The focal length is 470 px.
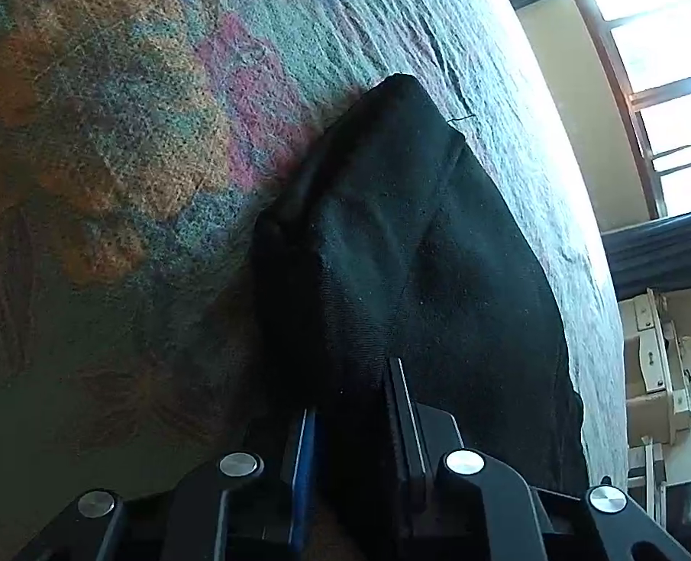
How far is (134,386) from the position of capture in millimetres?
90

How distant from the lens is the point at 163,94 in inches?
4.10

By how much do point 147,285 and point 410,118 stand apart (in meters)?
0.128

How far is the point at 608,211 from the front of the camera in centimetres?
301.1

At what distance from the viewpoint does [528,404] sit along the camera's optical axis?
198mm

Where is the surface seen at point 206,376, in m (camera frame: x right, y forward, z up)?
(-0.032, 0.105, -0.023)

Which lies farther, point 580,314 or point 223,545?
point 580,314

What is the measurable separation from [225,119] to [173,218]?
36 millimetres

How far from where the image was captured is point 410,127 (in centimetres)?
17.8

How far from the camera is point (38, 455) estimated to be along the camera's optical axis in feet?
0.233

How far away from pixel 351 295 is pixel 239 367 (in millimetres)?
34

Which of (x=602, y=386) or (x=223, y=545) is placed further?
(x=602, y=386)

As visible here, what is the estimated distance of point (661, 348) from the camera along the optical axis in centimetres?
240.3

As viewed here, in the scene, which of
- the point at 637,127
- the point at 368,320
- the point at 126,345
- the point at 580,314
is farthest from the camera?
the point at 637,127

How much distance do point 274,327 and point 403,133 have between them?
96 mm

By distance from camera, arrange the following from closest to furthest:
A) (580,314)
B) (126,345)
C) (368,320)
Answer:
(126,345) < (368,320) < (580,314)

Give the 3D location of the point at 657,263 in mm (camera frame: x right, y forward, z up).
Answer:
(2237, 2829, 91)

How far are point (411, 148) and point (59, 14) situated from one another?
13.2 cm

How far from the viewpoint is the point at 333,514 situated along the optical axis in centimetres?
12.9

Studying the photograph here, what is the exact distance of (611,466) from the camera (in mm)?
743

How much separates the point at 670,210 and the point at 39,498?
3772 millimetres

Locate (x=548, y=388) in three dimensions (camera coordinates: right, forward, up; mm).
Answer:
(110, 234, -60)

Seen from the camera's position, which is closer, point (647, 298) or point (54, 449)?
point (54, 449)
